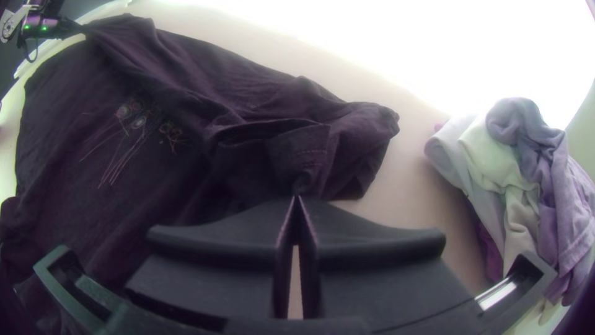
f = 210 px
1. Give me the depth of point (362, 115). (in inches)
Maybe 7.9 inches.
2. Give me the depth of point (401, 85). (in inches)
Maybe 13.5 inches.
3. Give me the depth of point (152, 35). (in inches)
Maybe 9.8 inches.
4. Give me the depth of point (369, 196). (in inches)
Maybe 6.9 inches.
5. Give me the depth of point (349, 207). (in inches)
Maybe 6.4 inches.
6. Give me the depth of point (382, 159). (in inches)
Maybe 7.9 inches.
